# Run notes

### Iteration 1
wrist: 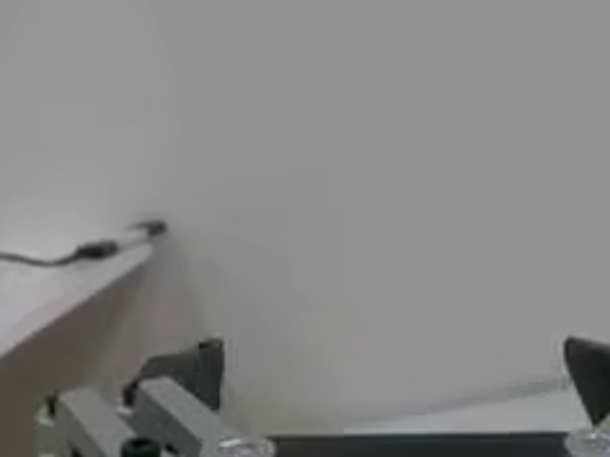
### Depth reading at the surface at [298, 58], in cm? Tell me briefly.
Close to 70.8 centimeters.


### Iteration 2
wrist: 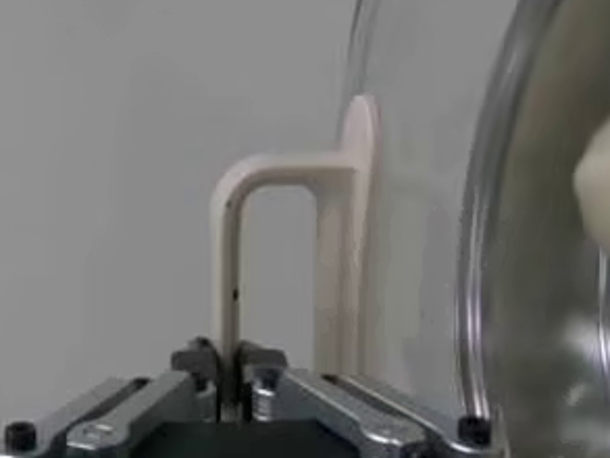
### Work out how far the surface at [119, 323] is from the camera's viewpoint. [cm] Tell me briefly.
Roughly 55.6 centimeters from the viewpoint.


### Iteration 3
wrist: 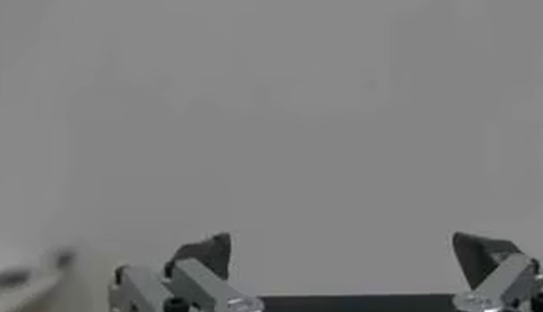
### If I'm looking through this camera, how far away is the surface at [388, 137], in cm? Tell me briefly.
It's 59.7 centimeters away.

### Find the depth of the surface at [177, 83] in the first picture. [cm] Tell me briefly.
It's 74.4 centimeters away.

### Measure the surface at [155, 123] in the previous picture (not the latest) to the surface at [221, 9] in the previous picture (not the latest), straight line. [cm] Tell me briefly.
That's roughly 9.9 centimeters.

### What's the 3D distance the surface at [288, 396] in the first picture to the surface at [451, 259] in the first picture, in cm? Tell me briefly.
19.9 centimeters or so.

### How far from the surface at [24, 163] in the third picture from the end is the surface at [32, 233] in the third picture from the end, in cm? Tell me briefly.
It's about 6.7 centimeters.

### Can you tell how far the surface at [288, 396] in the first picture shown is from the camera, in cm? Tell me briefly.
The depth is 78.7 centimeters.

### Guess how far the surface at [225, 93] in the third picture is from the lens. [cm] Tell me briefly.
That's 62.0 centimeters.

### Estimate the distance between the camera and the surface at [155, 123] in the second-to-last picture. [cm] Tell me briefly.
Roughly 51.4 centimeters from the viewpoint.

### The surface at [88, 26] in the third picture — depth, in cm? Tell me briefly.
It's 63.6 centimeters away.

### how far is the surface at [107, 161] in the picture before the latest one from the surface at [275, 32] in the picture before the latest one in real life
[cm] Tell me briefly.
16.2 centimeters or so.

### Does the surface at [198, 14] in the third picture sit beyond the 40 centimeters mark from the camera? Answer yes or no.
yes

